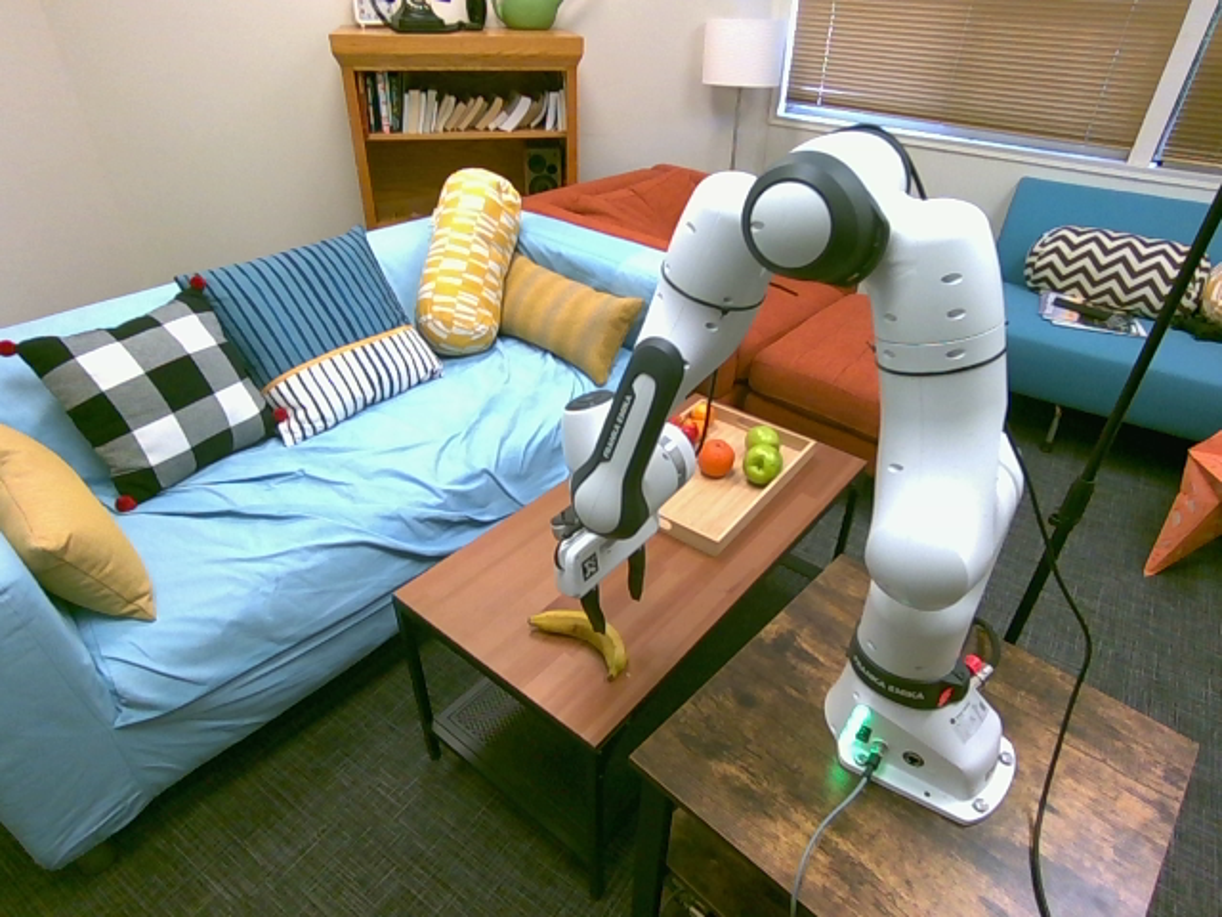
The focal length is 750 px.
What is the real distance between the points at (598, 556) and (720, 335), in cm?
38.6
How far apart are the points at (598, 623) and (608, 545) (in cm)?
12.4
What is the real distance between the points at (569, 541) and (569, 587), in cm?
6.1
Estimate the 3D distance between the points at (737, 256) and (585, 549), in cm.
44.5
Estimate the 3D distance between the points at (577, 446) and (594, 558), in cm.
16.5
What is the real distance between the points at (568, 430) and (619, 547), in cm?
20.1
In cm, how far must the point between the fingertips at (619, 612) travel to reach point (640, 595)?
4.3
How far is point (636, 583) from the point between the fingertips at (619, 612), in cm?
4.9
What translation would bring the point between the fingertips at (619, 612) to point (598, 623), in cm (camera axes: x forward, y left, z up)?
-4.3, 3.1, -0.8
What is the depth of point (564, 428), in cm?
95.8
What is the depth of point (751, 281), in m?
0.733
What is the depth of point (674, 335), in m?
0.765
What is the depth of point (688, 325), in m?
0.759
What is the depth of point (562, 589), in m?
1.005
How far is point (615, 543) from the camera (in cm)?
104.6
